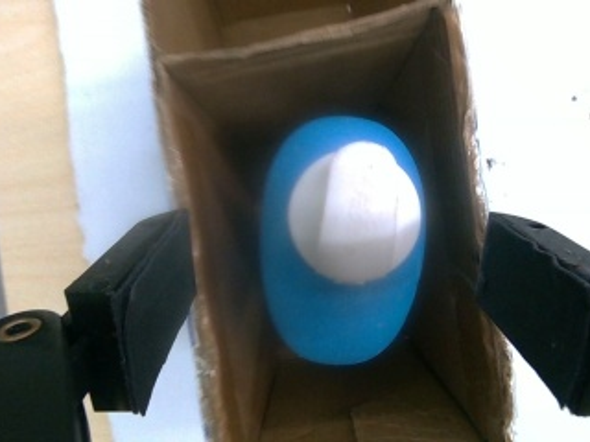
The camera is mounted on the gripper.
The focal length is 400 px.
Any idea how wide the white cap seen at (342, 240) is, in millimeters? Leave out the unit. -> 31
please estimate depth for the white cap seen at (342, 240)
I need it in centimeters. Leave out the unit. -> 9.4
